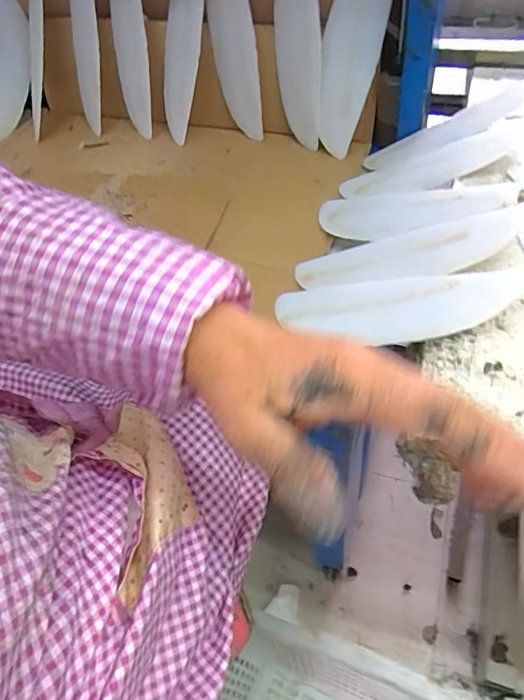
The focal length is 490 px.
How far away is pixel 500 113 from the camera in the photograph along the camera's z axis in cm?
49.0

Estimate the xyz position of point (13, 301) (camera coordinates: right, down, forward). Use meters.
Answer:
(-0.126, -0.025, 0.254)

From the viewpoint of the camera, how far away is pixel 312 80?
2.253 ft

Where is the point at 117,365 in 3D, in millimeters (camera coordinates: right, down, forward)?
(-71, 7, 248)

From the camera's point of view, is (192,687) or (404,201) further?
(404,201)

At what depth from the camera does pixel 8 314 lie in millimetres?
259

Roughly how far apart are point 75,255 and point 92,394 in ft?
1.15

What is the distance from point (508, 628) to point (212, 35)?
1025 mm

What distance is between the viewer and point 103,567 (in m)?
0.32

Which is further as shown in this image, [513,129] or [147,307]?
[513,129]

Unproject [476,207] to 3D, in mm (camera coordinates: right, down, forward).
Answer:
(190, -126, 418)

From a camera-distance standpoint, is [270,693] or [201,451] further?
[270,693]

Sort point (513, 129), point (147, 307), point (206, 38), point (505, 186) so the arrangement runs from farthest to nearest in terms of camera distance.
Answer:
point (206, 38) > point (513, 129) > point (505, 186) > point (147, 307)

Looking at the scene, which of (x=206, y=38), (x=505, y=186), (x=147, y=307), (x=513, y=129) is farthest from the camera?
(x=206, y=38)

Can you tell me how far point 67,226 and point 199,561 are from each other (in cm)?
27.5

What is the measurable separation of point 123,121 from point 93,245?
57.9 centimetres

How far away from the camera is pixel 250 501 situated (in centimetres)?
49.0

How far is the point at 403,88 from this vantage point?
0.57m

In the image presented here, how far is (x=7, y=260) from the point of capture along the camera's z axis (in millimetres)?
252

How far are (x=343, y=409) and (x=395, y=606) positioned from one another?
2.874ft

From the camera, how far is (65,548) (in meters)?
0.31

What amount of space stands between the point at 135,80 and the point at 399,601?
98.9cm

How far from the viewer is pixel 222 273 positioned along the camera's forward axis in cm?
24.8
